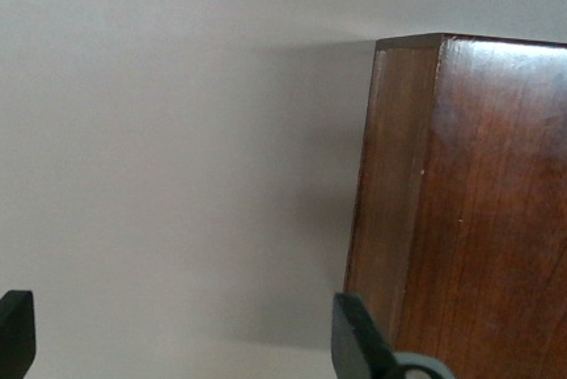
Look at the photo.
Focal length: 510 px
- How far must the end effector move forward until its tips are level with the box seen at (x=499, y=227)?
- 25.3 cm.
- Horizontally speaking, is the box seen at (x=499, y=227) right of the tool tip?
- Yes.
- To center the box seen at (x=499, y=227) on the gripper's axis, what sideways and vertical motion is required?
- Right by 24.7 cm, down by 4.3 cm.
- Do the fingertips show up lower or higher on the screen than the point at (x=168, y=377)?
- Higher.
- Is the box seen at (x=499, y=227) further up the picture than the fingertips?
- Yes.
